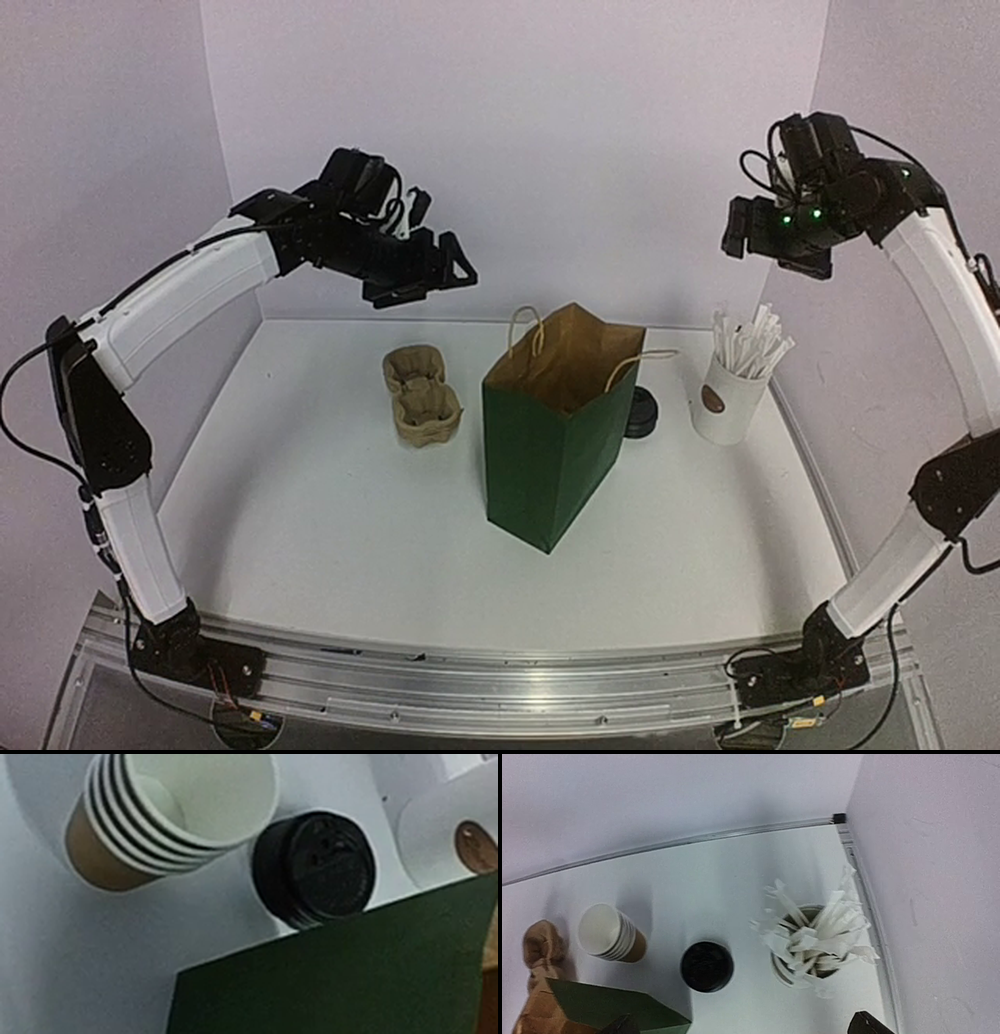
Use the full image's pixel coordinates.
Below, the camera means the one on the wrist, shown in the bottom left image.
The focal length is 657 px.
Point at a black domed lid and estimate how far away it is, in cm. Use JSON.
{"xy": [313, 868], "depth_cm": 47.3}
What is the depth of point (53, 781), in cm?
43.9
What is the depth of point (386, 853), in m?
0.57
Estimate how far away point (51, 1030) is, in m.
0.39
